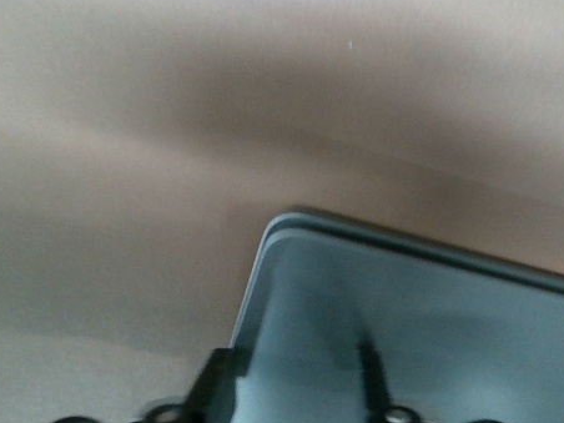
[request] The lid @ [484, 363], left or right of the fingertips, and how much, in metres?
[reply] Close to 0.069 metres right.
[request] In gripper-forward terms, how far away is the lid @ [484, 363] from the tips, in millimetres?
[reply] 12 millimetres along the approach axis.
